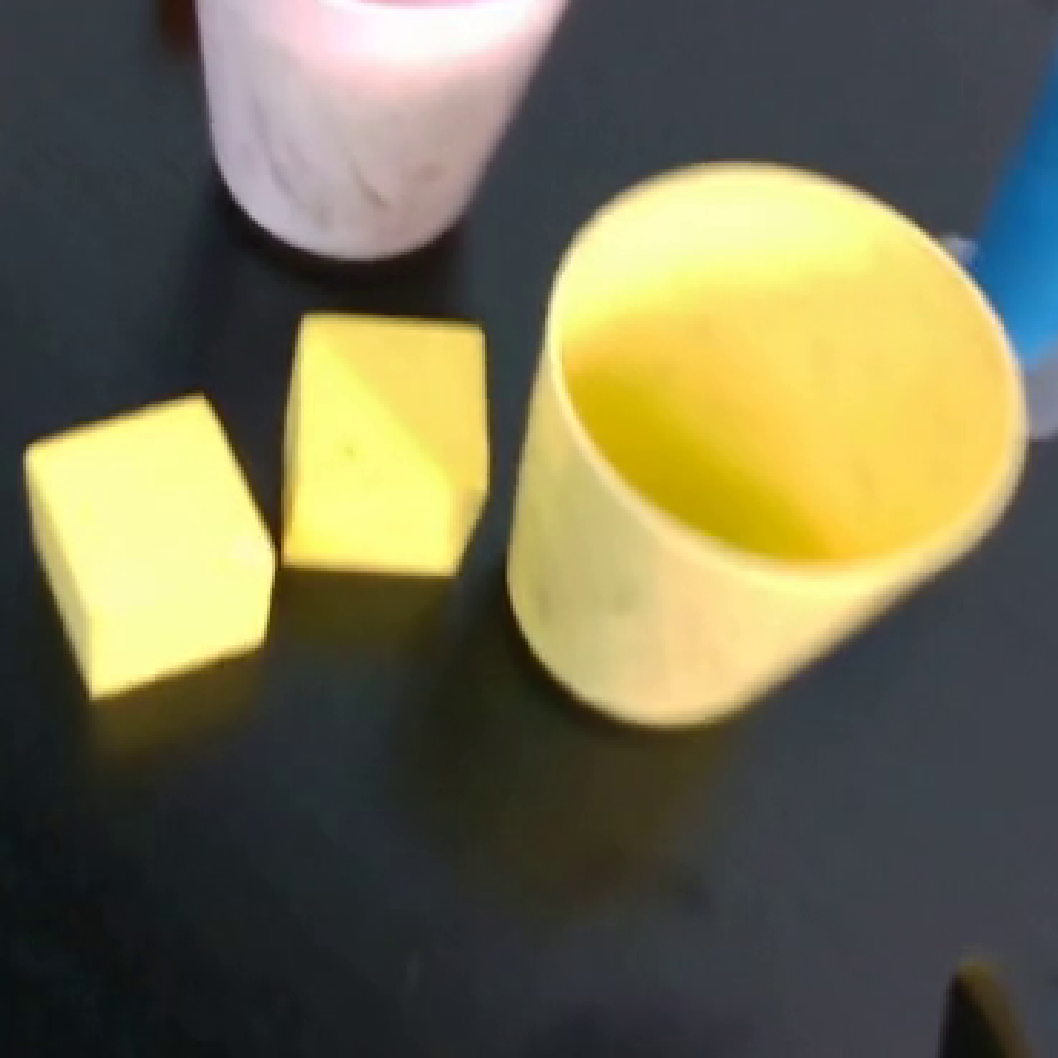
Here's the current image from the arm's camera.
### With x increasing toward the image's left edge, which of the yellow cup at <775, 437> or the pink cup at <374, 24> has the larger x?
the pink cup

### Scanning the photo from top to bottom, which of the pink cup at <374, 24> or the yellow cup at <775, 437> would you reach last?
the yellow cup

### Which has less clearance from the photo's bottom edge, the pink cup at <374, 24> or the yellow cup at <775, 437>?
the yellow cup

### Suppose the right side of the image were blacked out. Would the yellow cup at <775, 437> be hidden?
yes

